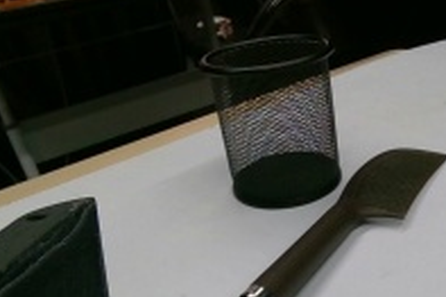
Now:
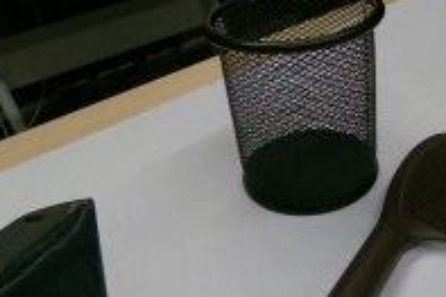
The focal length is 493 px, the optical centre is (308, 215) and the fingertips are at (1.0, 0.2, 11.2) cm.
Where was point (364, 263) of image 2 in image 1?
[320, 227]
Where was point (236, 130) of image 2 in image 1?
[228, 155]
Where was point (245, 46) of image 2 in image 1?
[231, 72]
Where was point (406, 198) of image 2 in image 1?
[359, 189]
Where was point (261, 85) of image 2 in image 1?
[248, 123]
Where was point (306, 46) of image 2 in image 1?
[278, 70]
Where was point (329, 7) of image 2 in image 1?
[297, 52]
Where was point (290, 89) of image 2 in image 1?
[270, 124]
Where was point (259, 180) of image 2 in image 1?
[245, 186]
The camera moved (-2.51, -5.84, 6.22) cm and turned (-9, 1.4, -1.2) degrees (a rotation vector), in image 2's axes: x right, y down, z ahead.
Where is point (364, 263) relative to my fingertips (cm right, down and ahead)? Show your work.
In image 1: (320, 227)
Lens distortion: small
With the camera's turn undone = (320, 227) rotated by (9, -1.4, 1.2) degrees = (309, 149)
Disparity in y = 149 - 263 = -114 px
Pixels from centre = 149 - 215 = -66 px
Depth = (focal length * move down - pixels from centre * move ahead) / disparity = (493 * (-5.84) - (-66) * 6.22) / (-114) = (-2879.12 - (-410.52)) / (-114) = -2468.6 / (-114) = 21.7 cm
Right of the camera = (x - centre x) * depth / focal length = (364 - 308) * 21.7 / 493 = 2.5 cm
Down from the camera = (y - centre y) * depth / focal length = (263 - 215) * 21.7 / 493 = 2.1 cm
Offset = (right, down, depth) - fingertips = (2.5, 2.1, 21.7) - (1.0, 0.2, 11.2) = (1.5, 1.9, 10.5) cm
Between the fingers? no
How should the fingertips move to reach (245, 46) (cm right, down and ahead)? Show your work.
In image 1: (231, 72)
Lens distortion: small
With the camera's turn undone = (231, 72) rotated by (9, -1.4, 1.2) degrees = (218, -19)
Disparity in y = -19 - 46 = -65 px
Pixels from centre = -19 - 215 = -234 px
Depth = (focal length * move down - pixels from centre * move ahead) / disparity = (493 * (-5.84) - (-234) * 6.22) / (-65) = (-2879.12 - (-1455.48)) / (-65) = -1423.64 / (-65) = 21.9 cm
Right of the camera = (x - centre x) * depth / focal length = (245 - 308) * 21.9 / 493 = -2.8 cm
Down from the camera = (y - centre y) * depth / focal length = (46 - 215) * 21.9 / 493 = -7.5 cm
Offset = (right, down, depth) - fingertips = (-2.8, -7.5, 21.9) - (1.0, 0.2, 11.2) = (-3.8, -7.7, 10.7) cm
Between the fingers? no
